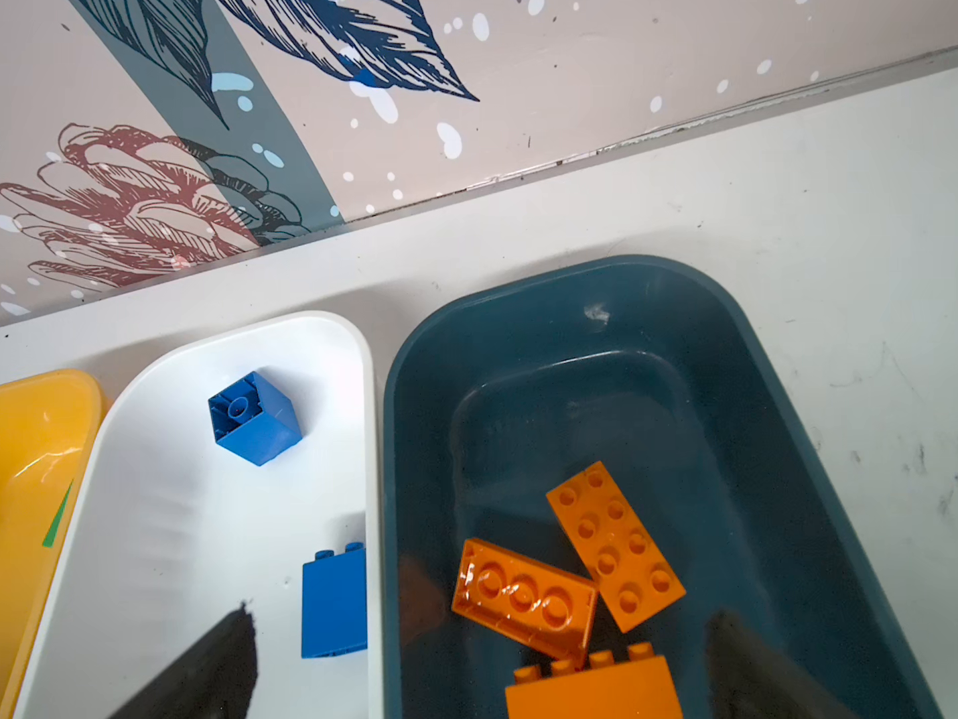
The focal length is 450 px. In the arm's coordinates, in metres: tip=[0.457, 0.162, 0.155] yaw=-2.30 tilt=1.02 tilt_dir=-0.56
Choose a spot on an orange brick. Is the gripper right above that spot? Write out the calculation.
Orange brick: at (605, 700)
Where the gripper would land: (550, 644)
Gap right in the image ≈ 0.021 m
Gap up in the image ≈ -0.017 m
Image right, in the arm's axes = (cos(yaw), sin(yaw)) = (cos(-2.30), sin(-2.30)) = (-0.666, -0.746)
Image up, in the arm's axes = (-sin(yaw), cos(yaw)) = (0.746, -0.666)
Move = gap right × image right + gap up × image up = 0.021 × (-0.666, -0.746) + (-0.017) × (0.746, -0.666) = (-0.027, -0.004) m
Target = tip + move = (0.457, 0.162) + (-0.027, -0.004) = (0.430, 0.158) m
Length of the move = √((-0.027)² + (-0.004)²) = 0.027 m
Lined up (within 0.02 m)? 0.027 ≥ 0.02, so no
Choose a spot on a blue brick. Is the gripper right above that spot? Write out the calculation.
Blue brick: at (333, 608)
Where the gripper would land: (550, 644)
Gap right in the image ≈ -0.096 m
Gap up in the image ≈ 0.015 m
Image right, in the arm's axes = (cos(yaw), sin(yaw)) = (cos(-2.30), sin(-2.30)) = (-0.666, -0.746)
Image up, in the arm's axes = (-sin(yaw), cos(yaw)) = (0.746, -0.666)
Move = gap right × image right + gap up × image up = -0.096 × (-0.666, -0.746) + 0.015 × (0.746, -0.666) = (0.075, 0.062) m
Target = tip + move = (0.457, 0.162) + (0.075, 0.062) = (0.532, 0.224) m
Length of the move = √(0.075² + 0.062²) = 0.097 m
Lined up (within 0.02 m)? 0.097 ≥ 0.02, so no
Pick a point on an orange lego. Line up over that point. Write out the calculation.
Orange lego: at (641, 588)
Where the gripper would land: (550, 644)
Gap right in the image ≈ 0.041 m
Gap up in the image ≈ 0.019 m
Image right, in the arm's axes = (cos(yaw), sin(yaw)) = (cos(-2.30), sin(-2.30)) = (-0.666, -0.746)
Image up, in the arm's axes = (-sin(yaw), cos(yaw)) = (0.746, -0.666)
Move = gap right × image right + gap up × image up = 0.041 × (-0.666, -0.746) + 0.019 × (0.746, -0.666) = (-0.013, -0.043) m
Target = tip + move = (0.457, 0.162) + (-0.013, -0.043) = (0.444, 0.119) m
Length of the move = √((-0.013)² + (-0.043)²) = 0.045 m
Lined up already (within 0.02 m)? 0.045 ≥ 0.02, so no
